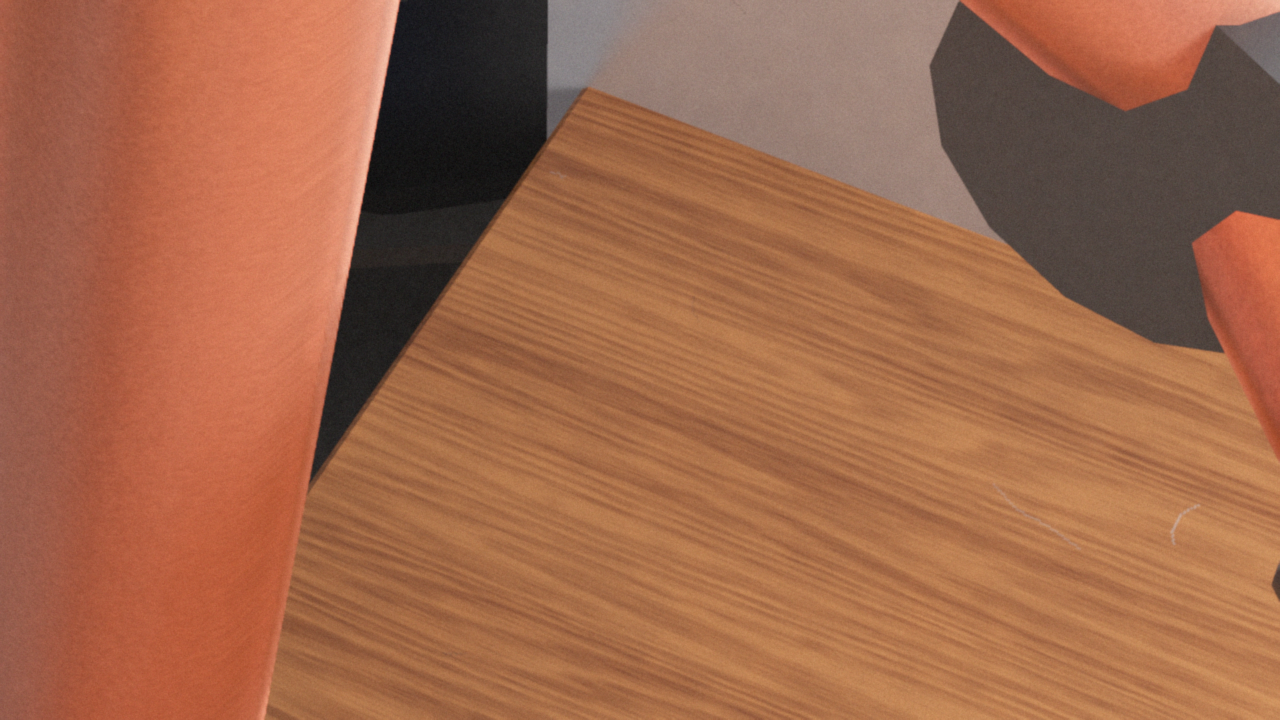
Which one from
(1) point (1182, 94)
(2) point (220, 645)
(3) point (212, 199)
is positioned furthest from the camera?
(2) point (220, 645)

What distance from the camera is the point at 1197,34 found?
0.478 meters

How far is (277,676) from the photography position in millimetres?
854

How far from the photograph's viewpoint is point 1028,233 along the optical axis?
0.527m

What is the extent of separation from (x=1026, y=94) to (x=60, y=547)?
15.0 centimetres

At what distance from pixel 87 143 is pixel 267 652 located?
5.92 inches

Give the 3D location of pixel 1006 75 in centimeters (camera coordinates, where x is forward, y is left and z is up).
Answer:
(50.7, -4.9, 3.8)

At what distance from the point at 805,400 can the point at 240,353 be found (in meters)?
0.426

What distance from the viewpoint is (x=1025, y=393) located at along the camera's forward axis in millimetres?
910

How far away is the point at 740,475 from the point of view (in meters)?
0.893

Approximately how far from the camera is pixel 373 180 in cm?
185.5

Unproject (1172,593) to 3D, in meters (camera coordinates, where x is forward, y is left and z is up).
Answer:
(0.874, -0.124, -0.054)

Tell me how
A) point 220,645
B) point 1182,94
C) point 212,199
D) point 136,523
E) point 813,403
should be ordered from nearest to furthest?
1. point 212,199
2. point 1182,94
3. point 136,523
4. point 220,645
5. point 813,403

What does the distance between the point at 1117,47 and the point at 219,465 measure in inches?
5.32

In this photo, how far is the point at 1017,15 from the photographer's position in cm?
47.2

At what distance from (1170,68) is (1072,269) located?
0.050m

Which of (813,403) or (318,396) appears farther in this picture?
(813,403)

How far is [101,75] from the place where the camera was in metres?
0.441

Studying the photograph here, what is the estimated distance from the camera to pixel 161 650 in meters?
0.555

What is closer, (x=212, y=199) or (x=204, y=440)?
(x=212, y=199)

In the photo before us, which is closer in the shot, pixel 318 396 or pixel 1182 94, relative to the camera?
pixel 1182 94

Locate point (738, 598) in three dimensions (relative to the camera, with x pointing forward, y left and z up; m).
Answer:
(0.870, -0.023, -0.055)
